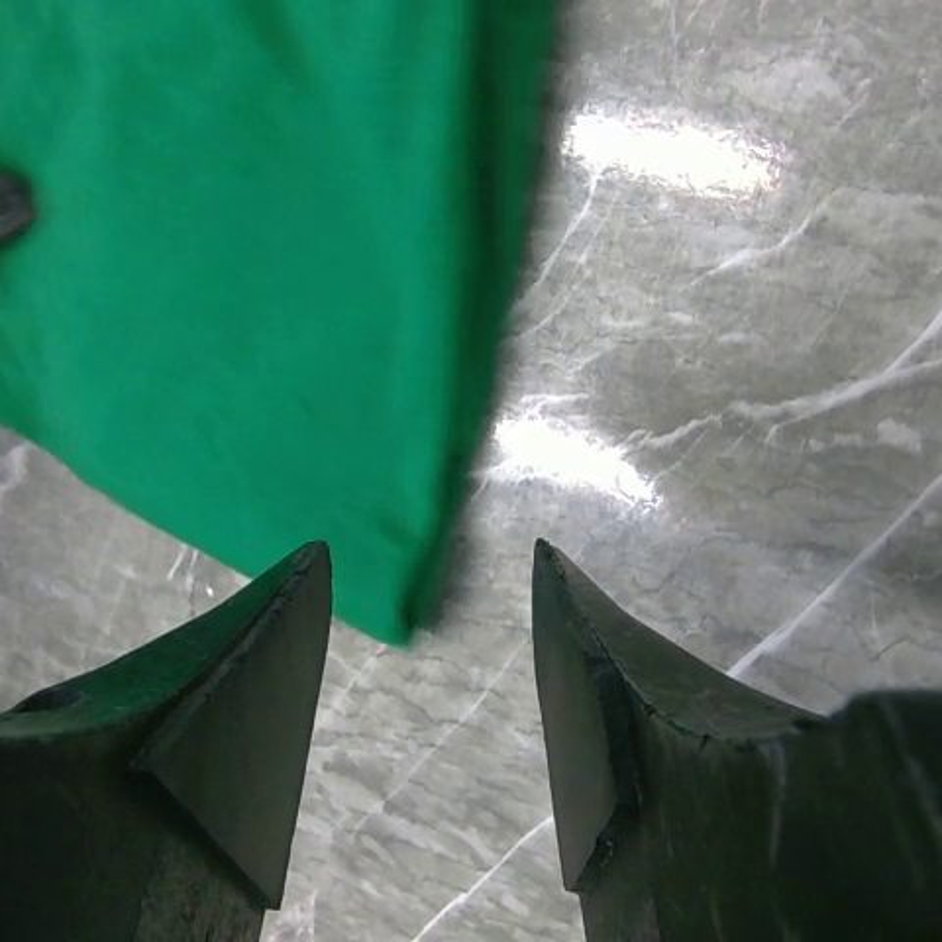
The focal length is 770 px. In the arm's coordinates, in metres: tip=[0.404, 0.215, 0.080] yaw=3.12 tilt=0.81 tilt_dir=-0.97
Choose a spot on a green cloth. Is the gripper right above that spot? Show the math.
Green cloth: at (240, 322)
Going straight down, the gripper lands at: (566, 486)
Error right in the picture ≈ -0.087 m
Error up in the picture ≈ 0.041 m
Picture right, in the arm's axes = (cos(yaw), sin(yaw)) = (cos(3.12), sin(3.12)) = (-1.000, 0.022)
Picture up, in the arm's axes = (-sin(yaw), cos(yaw)) = (-0.022, -1.000)
Move = error right × picture right + error up × picture up = -0.087 × (-1.000, 0.022) + 0.041 × (-0.022, -1.000) = (0.086, -0.043) m
Goal = tip + move = (0.404, 0.215) + (0.086, -0.043) = (0.490, 0.172) m
Distance to move = √(0.086² + (-0.043)²) = 0.096 m
Lined up (within 0.02 m)? 0.096 ≥ 0.02, so no
